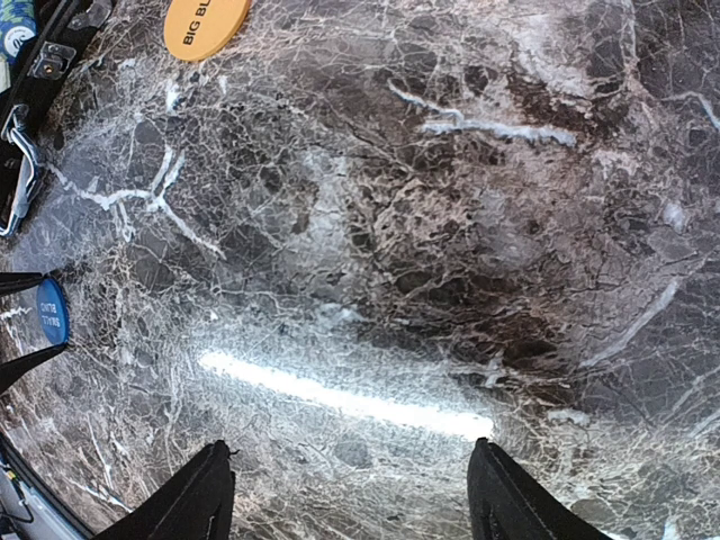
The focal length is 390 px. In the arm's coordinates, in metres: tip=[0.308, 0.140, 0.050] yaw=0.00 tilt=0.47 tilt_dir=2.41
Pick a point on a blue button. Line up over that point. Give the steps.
Blue button: pixel (51, 300)
Spot straight below the gripper: (391, 403)
Error right in the image: about -0.233 m
Error up in the image: about 0.018 m
Image right, in the arm's axes = (cos(yaw), sin(yaw)) = (cos(0.00), sin(0.00)) = (1.000, 0.000)
Image up, in the arm's axes = (-sin(yaw), cos(yaw)) = (0.000, 1.000)
Move = error right * image right + error up * image up = -0.233 * (1.000, 0.000) + 0.018 * (0.000, 1.000) = (-0.233, 0.018) m
New position = tip + move = (0.308, 0.140) + (-0.233, 0.018) = (0.075, 0.158) m
Length of the move = sqrt((-0.233)^2 + 0.018^2) = 0.234 m
Already lined up (within 0.02 m)? 0.234 >= 0.02, so no
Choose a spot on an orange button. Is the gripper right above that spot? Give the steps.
Orange button: pixel (198, 25)
Spot straight below the gripper: (391, 403)
Error right in the image: about -0.082 m
Error up in the image: about 0.152 m
Image right, in the arm's axes = (cos(yaw), sin(yaw)) = (cos(0.00), sin(0.00)) = (1.000, 0.000)
Image up, in the arm's axes = (-sin(yaw), cos(yaw)) = (0.000, 1.000)
Move = error right * image right + error up * image up = -0.082 * (1.000, 0.000) + 0.152 * (0.000, 1.000) = (-0.082, 0.152) m
New position = tip + move = (0.308, 0.140) + (-0.082, 0.152) = (0.226, 0.292) m
Length of the move = sqrt((-0.082)^2 + 0.152^2) = 0.173 m
Lined up (within 0.02 m)? 0.173 >= 0.02, so no
